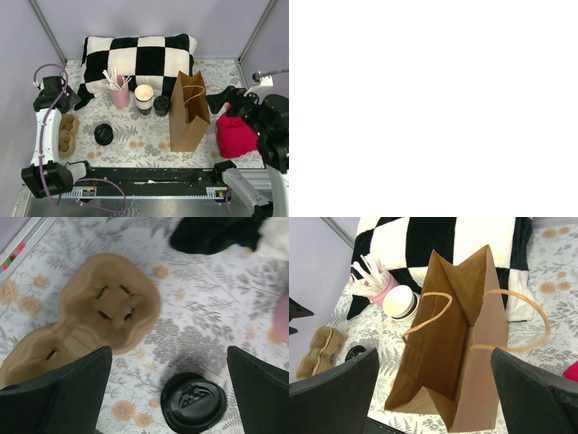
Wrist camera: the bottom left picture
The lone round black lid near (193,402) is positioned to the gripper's right.
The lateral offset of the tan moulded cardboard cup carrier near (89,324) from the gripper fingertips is 98 millimeters left.
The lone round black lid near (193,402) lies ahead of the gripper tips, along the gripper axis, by 26 millimeters.
